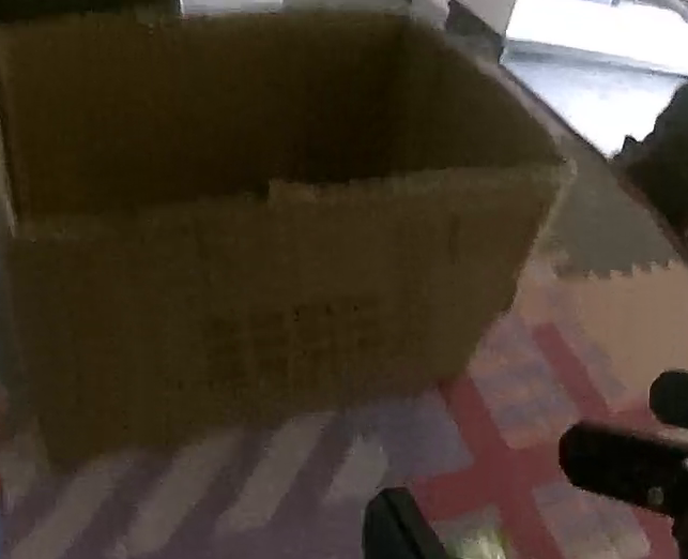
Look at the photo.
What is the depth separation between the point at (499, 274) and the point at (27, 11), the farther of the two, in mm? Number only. 276
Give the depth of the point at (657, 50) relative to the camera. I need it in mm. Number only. 2732
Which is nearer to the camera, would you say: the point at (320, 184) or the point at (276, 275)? point at (276, 275)
